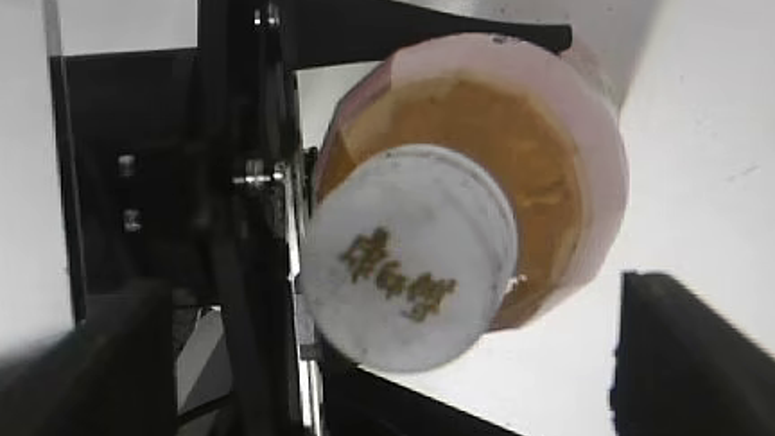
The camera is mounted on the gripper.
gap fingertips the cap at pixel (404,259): 0.6 inches.
